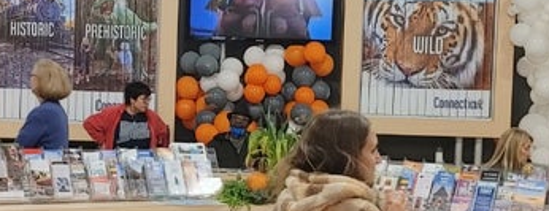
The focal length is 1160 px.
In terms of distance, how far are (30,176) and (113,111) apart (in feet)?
5.03

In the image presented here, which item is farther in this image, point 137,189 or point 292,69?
point 292,69

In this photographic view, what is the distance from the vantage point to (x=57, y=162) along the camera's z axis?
562cm

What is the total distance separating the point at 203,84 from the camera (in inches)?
297

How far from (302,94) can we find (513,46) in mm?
1361

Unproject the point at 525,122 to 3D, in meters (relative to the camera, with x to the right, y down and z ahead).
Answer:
(1.58, 0.11, 7.44)

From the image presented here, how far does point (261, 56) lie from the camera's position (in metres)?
7.51

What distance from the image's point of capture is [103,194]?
5.66 m

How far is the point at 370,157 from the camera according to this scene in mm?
3175

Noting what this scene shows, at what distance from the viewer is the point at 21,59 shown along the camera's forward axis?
7355 millimetres

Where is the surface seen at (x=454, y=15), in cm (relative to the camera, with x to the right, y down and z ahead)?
(113, -57, 737)

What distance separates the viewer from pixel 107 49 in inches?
294

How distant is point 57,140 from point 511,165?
7.94ft

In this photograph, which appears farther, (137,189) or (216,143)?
(216,143)

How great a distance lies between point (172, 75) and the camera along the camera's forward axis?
7480 mm

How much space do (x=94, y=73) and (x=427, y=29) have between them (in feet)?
7.06

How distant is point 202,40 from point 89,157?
2000 millimetres

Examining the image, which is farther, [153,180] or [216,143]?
[216,143]

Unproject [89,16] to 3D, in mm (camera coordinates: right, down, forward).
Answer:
(-1191, -574, 7398)

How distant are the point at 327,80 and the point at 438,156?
91 cm

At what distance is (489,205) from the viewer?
17.2 feet
